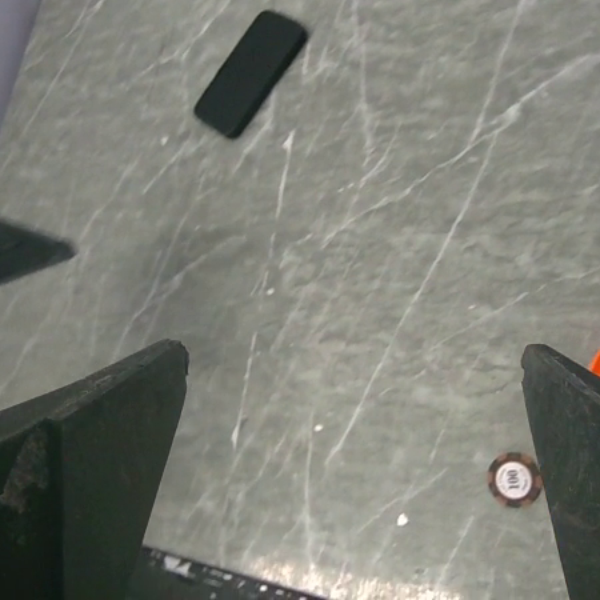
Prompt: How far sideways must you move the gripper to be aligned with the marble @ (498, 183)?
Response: Right: 0.114 m.

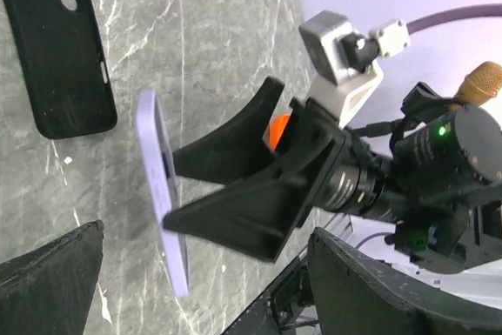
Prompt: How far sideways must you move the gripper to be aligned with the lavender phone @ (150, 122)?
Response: Left: 0.037 m.

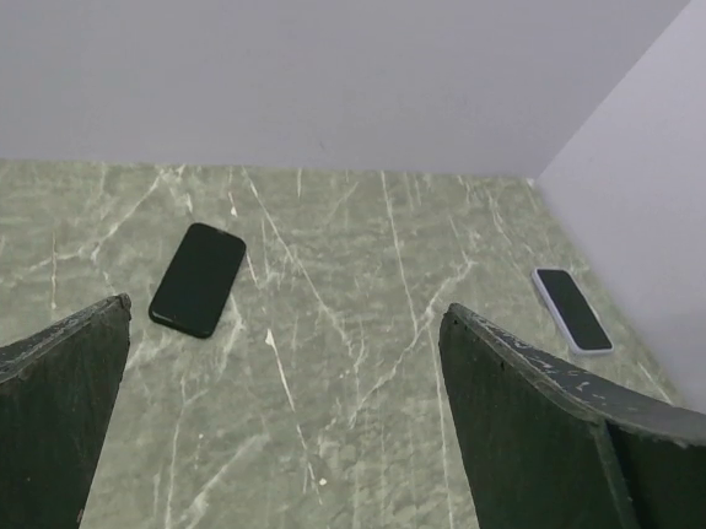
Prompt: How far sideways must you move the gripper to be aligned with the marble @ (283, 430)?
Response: Left: 0.018 m.

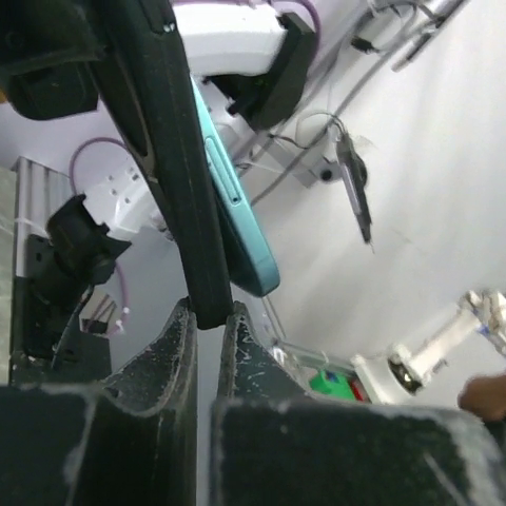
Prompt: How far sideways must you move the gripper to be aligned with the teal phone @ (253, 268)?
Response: Right: 0.012 m.

